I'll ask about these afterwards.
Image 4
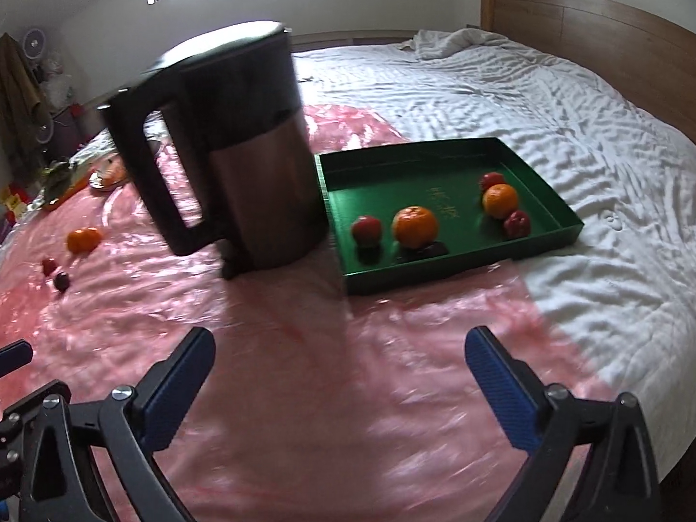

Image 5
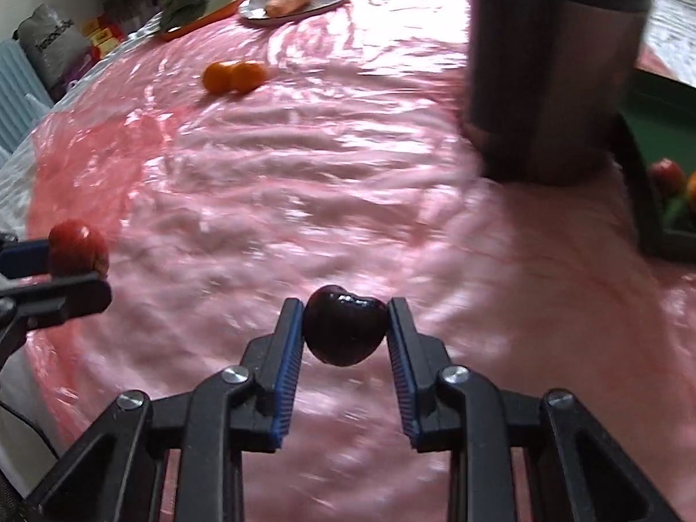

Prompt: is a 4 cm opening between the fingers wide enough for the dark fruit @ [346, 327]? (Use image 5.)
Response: Yep

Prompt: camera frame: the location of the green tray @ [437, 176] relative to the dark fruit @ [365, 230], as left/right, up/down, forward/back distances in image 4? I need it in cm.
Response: 11.5 cm to the right, 8.3 cm up, 10.2 cm forward

